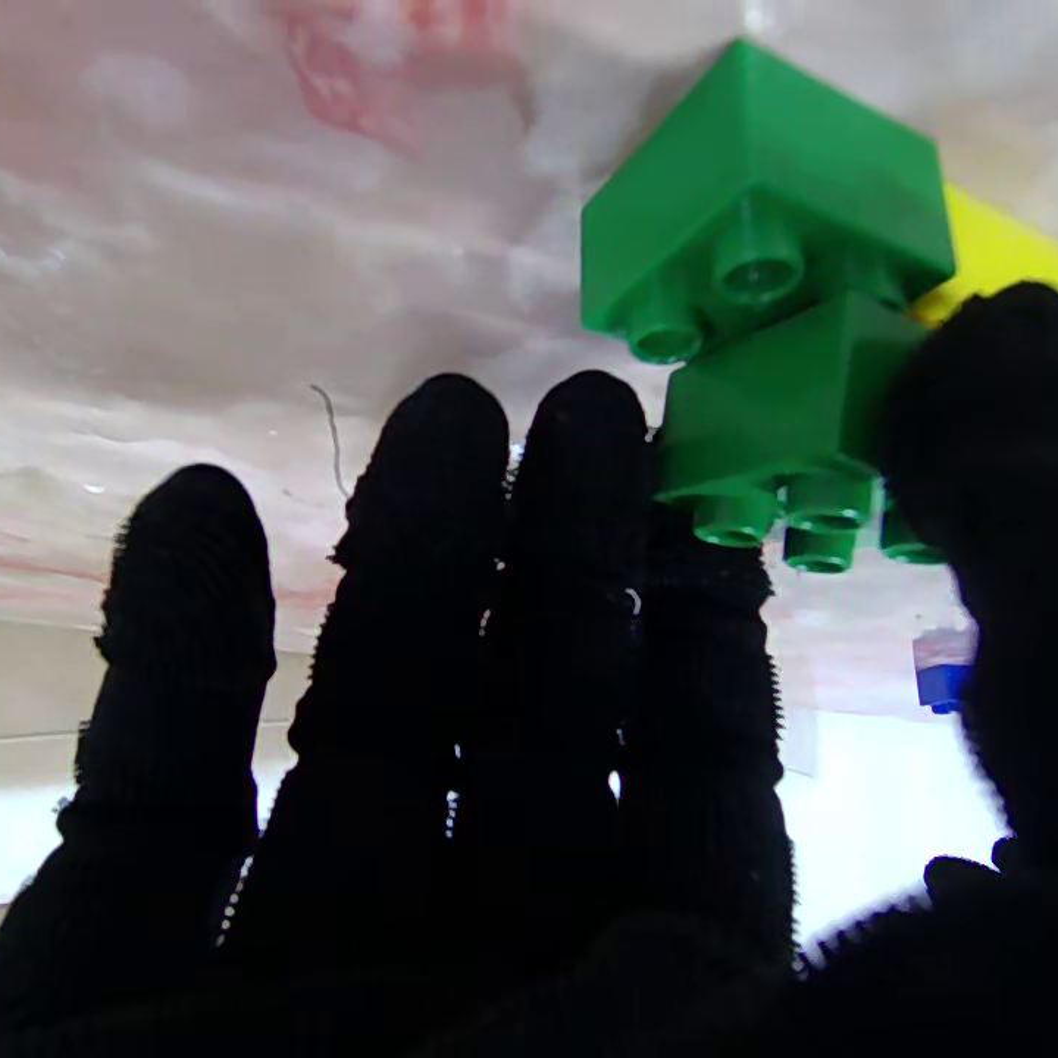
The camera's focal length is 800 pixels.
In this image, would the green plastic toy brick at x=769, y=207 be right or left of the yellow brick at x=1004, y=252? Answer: Left.
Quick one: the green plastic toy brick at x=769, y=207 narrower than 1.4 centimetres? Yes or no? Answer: No.
